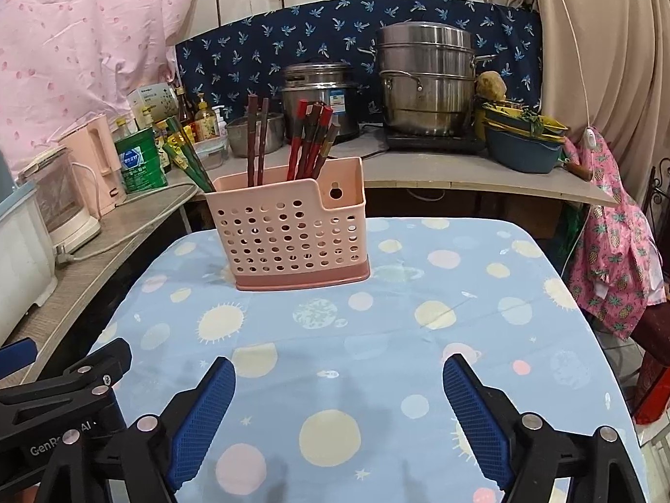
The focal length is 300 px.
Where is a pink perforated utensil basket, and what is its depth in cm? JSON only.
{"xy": [287, 234], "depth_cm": 34.7}
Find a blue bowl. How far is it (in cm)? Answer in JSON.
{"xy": [525, 155], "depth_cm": 59.3}
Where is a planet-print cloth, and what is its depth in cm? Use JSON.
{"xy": [338, 474], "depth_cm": 20.7}
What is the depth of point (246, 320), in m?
0.354
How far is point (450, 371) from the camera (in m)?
0.107
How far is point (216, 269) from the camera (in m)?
0.449
